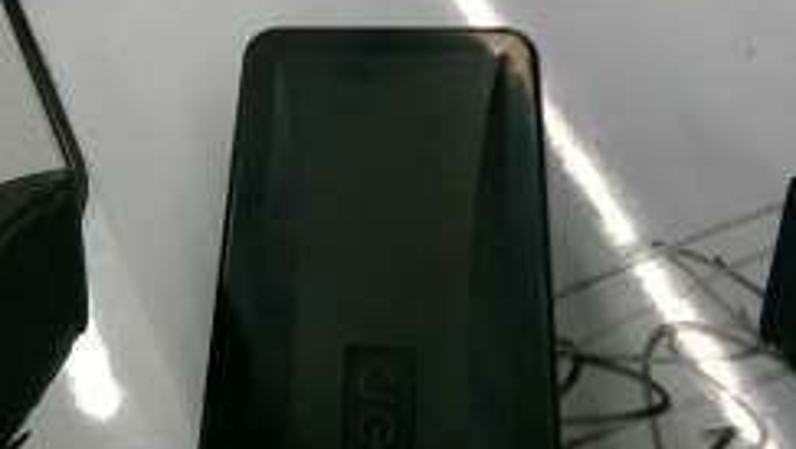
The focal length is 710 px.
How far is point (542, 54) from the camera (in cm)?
14.8
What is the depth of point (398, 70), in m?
0.116
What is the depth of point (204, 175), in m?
0.144
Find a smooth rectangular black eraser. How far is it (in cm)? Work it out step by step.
Location: (381, 427)
Opposite edges: (221, 281), (548, 281)
Size in pixels = 548 − 221 = 327 px
Physical size ≈ 4.8 cm
Distance from the camera = focal length × physical size / size in pixels = 710 × 4.8 / 327 = 10.4 cm
